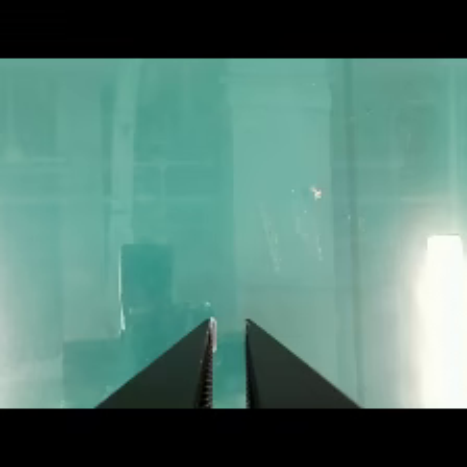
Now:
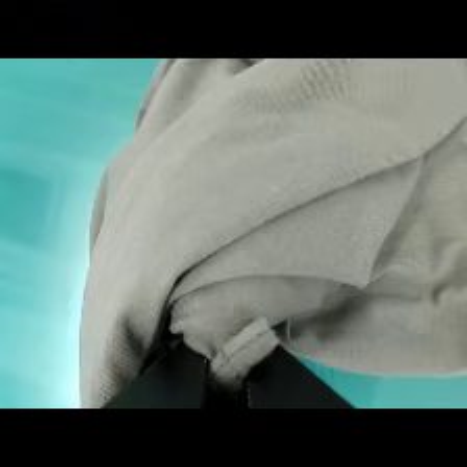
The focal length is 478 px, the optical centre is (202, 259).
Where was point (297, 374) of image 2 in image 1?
on the gripper
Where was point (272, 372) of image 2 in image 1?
on the gripper
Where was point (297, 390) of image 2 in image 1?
on the gripper
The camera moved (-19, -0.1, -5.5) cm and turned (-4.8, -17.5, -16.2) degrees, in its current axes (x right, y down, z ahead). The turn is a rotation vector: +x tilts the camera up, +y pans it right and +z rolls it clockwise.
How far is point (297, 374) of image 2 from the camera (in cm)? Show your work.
Same point in image 1: it moves with the camera, so can't triangulate
Depth by eye ≈ 12.0 cm
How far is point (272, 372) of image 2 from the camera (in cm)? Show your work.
Same point in image 1: it moves with the camera, so can't triangulate
Depth by eye ≈ 12.3 cm
